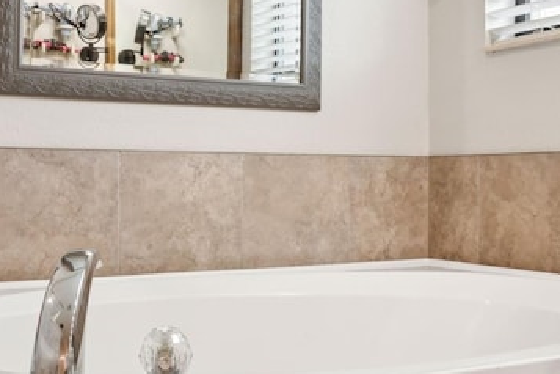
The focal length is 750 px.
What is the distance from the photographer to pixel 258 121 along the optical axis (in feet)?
7.20

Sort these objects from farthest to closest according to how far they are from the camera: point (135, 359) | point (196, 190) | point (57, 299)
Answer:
1. point (196, 190)
2. point (135, 359)
3. point (57, 299)

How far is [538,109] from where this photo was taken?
2171 mm

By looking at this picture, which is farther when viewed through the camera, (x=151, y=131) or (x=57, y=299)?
(x=151, y=131)

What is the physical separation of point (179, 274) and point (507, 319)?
840 mm

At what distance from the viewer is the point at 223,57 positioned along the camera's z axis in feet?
6.97

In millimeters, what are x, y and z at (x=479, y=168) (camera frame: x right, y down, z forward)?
(605, -56, 2351)

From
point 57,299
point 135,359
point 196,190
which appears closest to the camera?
point 57,299

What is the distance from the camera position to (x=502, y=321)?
6.10ft

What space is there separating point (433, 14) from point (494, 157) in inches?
21.6

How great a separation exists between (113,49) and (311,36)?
24.3 inches

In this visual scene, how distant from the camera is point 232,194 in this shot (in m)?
2.16

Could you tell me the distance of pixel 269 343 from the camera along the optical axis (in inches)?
76.2

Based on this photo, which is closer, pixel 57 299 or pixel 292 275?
pixel 57 299

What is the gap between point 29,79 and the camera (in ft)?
6.10

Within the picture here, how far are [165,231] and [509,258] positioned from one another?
39.7 inches

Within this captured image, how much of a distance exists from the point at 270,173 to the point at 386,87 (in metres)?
0.52

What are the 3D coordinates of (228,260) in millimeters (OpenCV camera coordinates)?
(-150, 209, 2159)

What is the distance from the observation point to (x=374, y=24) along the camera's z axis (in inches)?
95.2

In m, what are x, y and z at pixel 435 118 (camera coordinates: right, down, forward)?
(0.51, -0.23, 2.52)

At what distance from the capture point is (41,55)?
1885 millimetres

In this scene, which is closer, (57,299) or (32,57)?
(57,299)

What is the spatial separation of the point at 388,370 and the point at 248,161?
1218 mm
